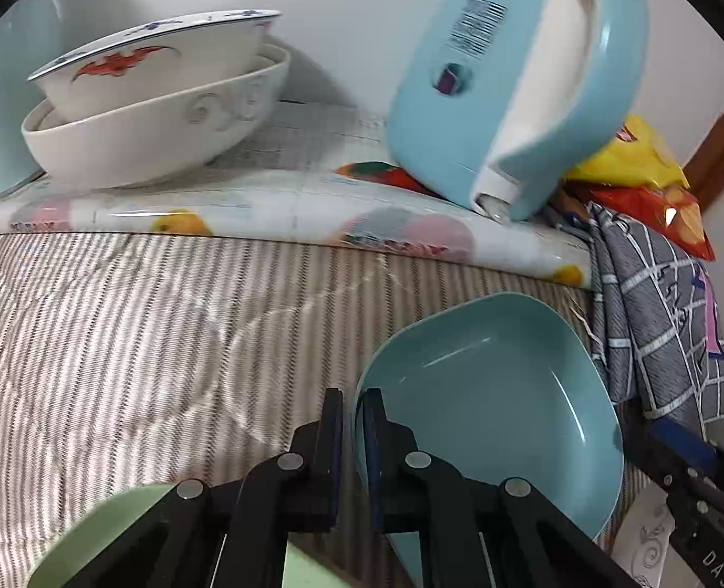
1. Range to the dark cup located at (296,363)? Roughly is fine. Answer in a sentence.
This photo doesn't show any dark cup.
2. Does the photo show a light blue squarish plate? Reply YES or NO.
YES.
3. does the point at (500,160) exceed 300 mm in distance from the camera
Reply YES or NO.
NO.
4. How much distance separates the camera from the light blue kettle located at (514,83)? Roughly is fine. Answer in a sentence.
That's 136 mm.
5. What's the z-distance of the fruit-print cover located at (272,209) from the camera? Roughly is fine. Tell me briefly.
About 158 mm from the camera.
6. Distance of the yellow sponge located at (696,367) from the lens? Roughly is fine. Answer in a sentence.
I can't see the yellow sponge here.
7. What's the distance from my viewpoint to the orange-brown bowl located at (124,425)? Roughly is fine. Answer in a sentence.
I don't see an orange-brown bowl.
